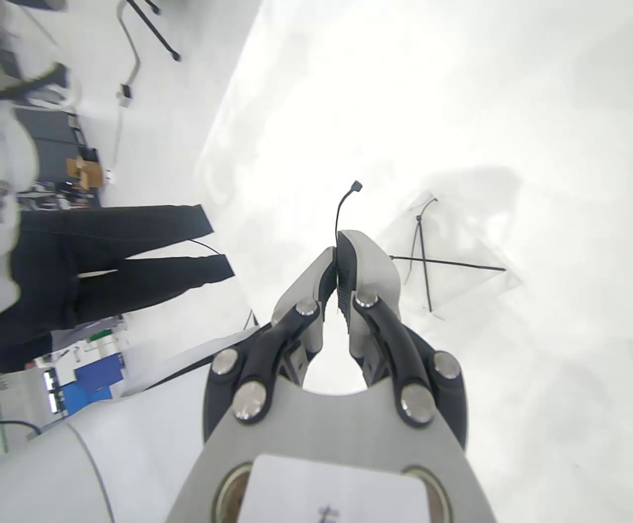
The camera sees the spot at column 130, row 92 at a depth of 87.6 inches.
The depth at the spot at column 185, row 172 is 74.0 inches.
The spot at column 577, row 234 appears at a camera distance of 6.0 inches.
Measured from the camera, the farther of the spot at column 596, row 176 and the spot at column 363, row 178 is the spot at column 363, row 178.
As far as I can tell, the spot at column 485, row 16 is 6.5 inches from the camera.
From the viewpoint of this photo, the spot at column 499, row 192 is 6.9 inches away.
Going straight from the spot at column 185, row 172 to the spot at column 363, row 178 covers 85.3 inches.
